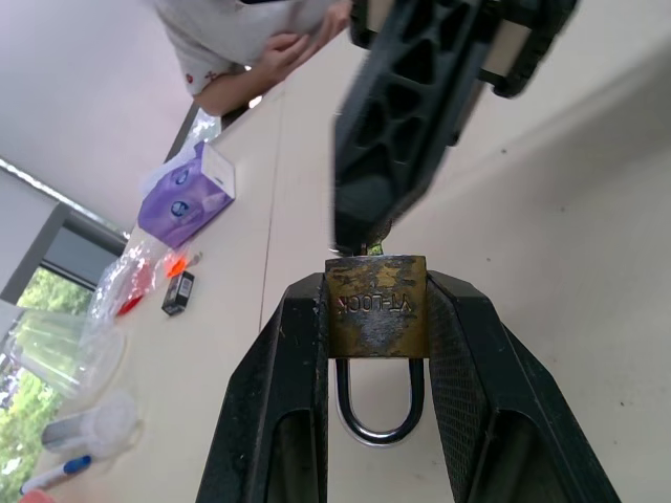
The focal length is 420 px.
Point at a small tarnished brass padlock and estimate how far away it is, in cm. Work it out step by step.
Location: (375, 292)
Edge pixels: (375, 255), (378, 356)
Size in pixels = sqrt((378 - 375)**2 + (356 - 255)**2) = 101 px
Real size ~ 2.3 cm
Distance = focal length * real size / size in pixels = 420 * 2.3 / 101 = 9.6 cm
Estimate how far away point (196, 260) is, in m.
0.51
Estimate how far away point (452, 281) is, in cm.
9.1
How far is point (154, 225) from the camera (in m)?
0.54
